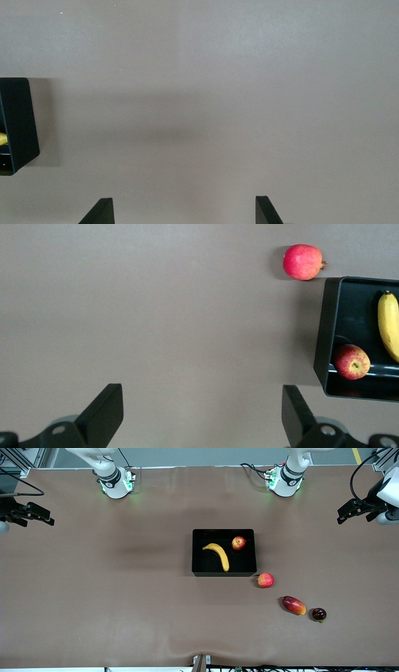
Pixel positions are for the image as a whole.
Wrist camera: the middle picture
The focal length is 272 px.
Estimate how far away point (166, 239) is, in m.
0.61
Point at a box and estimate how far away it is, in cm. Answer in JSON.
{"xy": [328, 331], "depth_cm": 55.1}
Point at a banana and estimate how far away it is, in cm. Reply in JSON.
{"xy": [393, 332], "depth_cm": 56.5}
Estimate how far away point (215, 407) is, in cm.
66.0
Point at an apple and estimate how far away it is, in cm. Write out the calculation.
Position in the image: (351, 362)
Endpoints: (352, 344), (352, 379)
Apparent size = 379 − 344 = 35 px
Physical size ≈ 7.3 cm
Distance = focal length × physical size / apparent size = 272 × 7.3 / 35 = 56.7 cm
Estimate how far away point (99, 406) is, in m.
0.12
